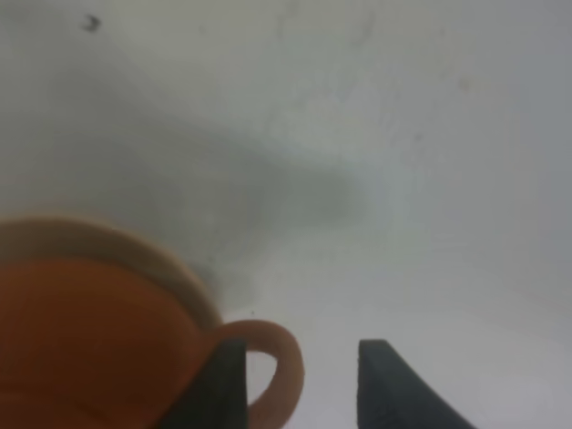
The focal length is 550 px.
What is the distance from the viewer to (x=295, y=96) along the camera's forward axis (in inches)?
6.52

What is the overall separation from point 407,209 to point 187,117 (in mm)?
77

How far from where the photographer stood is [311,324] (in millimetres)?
198

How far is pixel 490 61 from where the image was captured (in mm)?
168

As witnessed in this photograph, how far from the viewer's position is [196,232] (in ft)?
0.588

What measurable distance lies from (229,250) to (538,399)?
0.454 ft

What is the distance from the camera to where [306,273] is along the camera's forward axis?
0.622 ft

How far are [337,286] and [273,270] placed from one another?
0.077ft

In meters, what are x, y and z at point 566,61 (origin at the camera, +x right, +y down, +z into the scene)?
(0.085, -0.047, 0.171)

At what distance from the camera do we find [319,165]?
17.5 cm

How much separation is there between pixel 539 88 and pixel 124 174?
0.428ft

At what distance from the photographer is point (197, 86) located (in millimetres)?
162

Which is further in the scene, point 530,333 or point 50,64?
point 530,333

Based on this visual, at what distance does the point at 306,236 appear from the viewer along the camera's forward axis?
184mm

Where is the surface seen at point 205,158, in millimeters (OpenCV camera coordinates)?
(-25, -17, 170)

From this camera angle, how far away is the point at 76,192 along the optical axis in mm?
170

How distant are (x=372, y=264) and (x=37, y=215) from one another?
0.109 metres

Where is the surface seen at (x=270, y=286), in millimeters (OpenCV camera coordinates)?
(-5, 25, 190)

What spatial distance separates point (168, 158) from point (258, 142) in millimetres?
28
